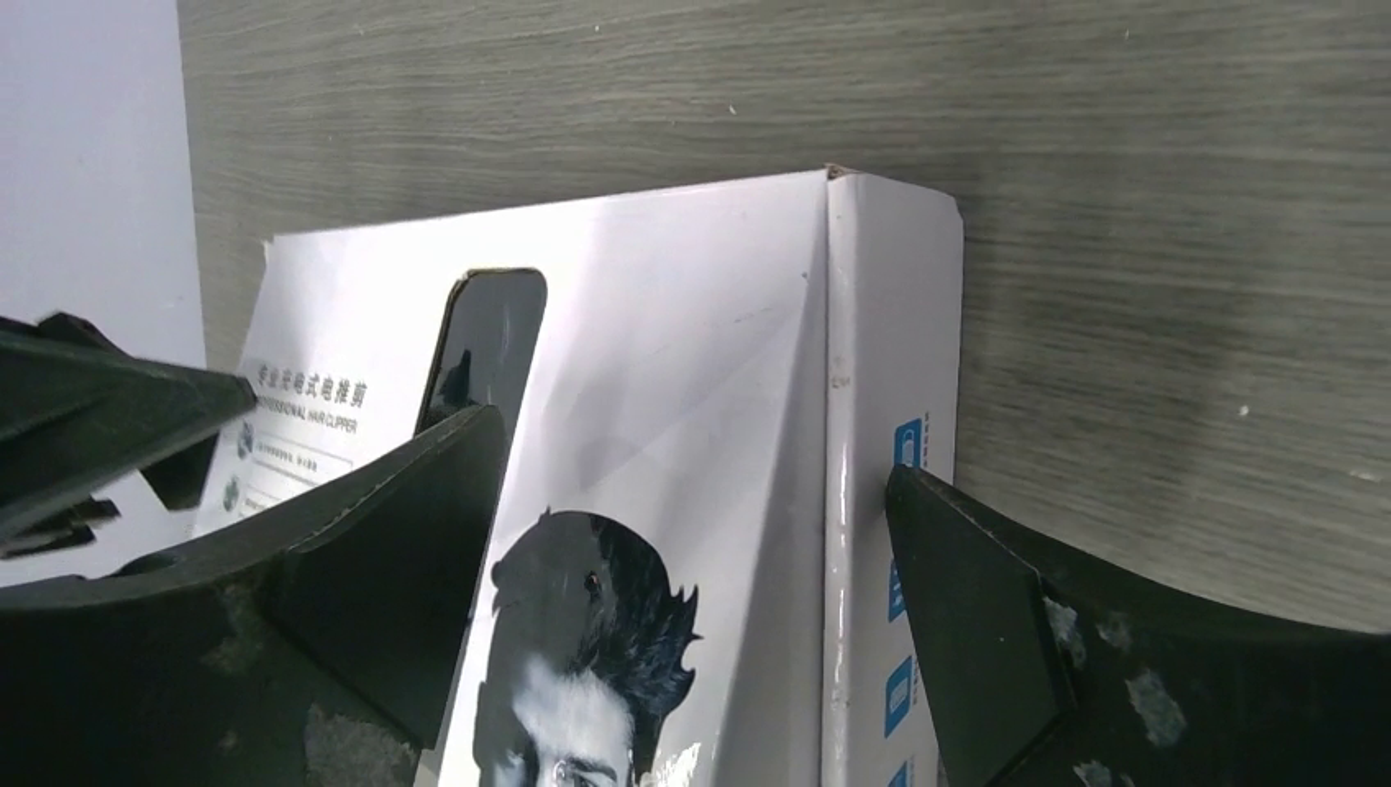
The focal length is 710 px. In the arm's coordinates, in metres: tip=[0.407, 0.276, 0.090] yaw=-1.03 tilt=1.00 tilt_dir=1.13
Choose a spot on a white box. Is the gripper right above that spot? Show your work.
White box: at (740, 381)
Where the gripper would land: (684, 476)
Gap right in the image: about 0.016 m
Gap up in the image: about 0.022 m
Image right, in the arm's axes = (cos(yaw), sin(yaw)) = (cos(-1.03), sin(-1.03)) = (0.515, -0.857)
Image up, in the arm's axes = (-sin(yaw), cos(yaw)) = (0.857, 0.515)
Move = gap right * image right + gap up * image up = 0.016 * (0.515, -0.857) + 0.022 * (0.857, 0.515) = (0.027, -0.002) m
New position = tip + move = (0.407, 0.276) + (0.027, -0.002) = (0.434, 0.274) m
Distance to move = sqrt(0.027^2 + (-0.002)^2) = 0.027 m
Lined up (within 0.02 m)? 0.027 >= 0.02, so no
